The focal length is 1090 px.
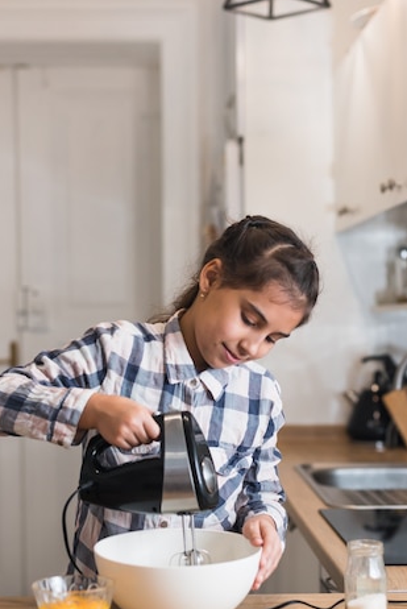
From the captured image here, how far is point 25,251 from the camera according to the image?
3.88 metres

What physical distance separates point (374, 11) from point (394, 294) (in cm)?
89

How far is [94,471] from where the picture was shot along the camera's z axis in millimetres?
1443

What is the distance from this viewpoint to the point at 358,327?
341 centimetres

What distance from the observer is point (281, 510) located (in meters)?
1.71

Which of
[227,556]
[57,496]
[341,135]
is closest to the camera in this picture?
[227,556]

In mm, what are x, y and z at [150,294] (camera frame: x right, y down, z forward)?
(-188, -35, 3901)

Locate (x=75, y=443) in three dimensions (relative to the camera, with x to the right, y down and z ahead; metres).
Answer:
(-0.18, 0.19, 1.52)

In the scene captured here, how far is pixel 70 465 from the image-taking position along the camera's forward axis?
12.5ft

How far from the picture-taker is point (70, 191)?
3898 millimetres

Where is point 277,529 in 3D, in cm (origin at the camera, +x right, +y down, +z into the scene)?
(11, 34, 165)

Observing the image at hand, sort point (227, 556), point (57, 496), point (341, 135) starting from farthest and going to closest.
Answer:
1. point (57, 496)
2. point (341, 135)
3. point (227, 556)

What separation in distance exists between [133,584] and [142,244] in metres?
2.66

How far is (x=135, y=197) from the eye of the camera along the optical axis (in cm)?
391

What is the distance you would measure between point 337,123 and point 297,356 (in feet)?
2.37

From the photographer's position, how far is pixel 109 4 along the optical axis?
140 inches

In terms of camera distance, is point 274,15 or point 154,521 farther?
point 274,15

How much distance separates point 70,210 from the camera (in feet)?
12.8

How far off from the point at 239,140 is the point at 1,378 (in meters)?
1.92

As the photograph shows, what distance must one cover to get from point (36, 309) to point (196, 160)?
30.9 inches

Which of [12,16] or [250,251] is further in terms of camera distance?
[12,16]

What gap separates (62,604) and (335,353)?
7.20 ft

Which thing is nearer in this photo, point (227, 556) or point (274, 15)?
point (227, 556)
